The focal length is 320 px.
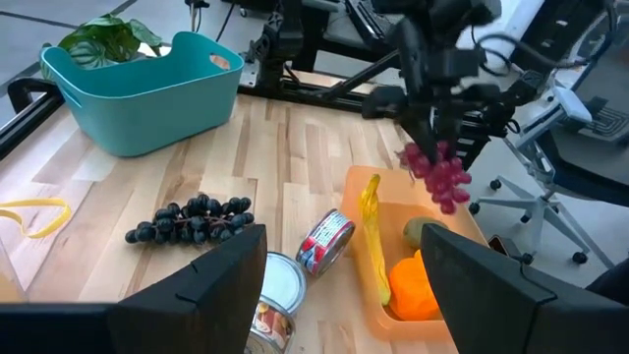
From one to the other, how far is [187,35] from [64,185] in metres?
0.358

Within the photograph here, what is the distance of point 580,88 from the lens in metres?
1.733

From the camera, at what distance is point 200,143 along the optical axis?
57.3cm

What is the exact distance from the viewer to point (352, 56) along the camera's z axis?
101.6cm

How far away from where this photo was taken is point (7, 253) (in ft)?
1.173

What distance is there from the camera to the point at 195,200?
1.396 feet

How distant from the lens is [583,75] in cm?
171.9

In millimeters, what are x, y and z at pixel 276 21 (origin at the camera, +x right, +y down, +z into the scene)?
(-81, -320, 636)

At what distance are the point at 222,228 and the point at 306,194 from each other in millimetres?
169

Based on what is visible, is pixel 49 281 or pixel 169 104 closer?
pixel 49 281

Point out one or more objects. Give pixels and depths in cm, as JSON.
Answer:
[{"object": "tray", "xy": [366, 299], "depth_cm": 39.8}, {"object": "purple grapes", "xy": [439, 177], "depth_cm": 41.2}, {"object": "green fruit", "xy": [413, 233], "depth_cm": 49.0}]

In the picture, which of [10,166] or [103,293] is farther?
[10,166]

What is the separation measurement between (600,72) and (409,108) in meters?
1.930

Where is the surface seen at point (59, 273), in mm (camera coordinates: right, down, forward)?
(-289, 105, 353)

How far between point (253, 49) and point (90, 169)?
403mm

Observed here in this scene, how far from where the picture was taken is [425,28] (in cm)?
43.7

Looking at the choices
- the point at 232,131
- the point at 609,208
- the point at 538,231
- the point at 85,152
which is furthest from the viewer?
the point at 609,208

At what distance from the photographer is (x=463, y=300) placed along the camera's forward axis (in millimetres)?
81
